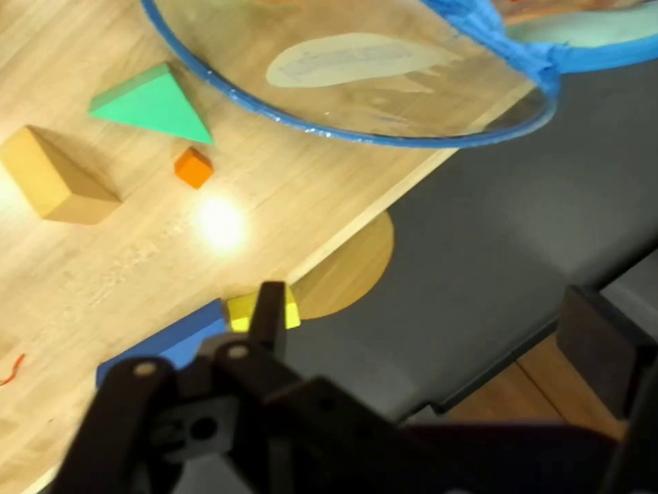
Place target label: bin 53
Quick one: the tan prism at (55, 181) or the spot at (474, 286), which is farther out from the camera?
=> spot at (474, 286)
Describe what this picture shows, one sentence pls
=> A black gripper hovers over a light wood surface with colourful blocks on it, next to a clear item with a blue rim and a dark grey area.
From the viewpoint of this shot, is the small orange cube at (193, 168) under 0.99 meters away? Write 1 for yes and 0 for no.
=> 1
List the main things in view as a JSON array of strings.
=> ["green triangular block", "tan block", "small orange cube", "blue block", "yellow block", "round wooden piece", "clear item with blue rim", "red-orange strand", "light wood surface", "dark grey surface", "black gripper"]
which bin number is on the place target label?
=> Bin 53
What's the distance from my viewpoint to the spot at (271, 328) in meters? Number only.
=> 0.127
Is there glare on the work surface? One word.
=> Yes
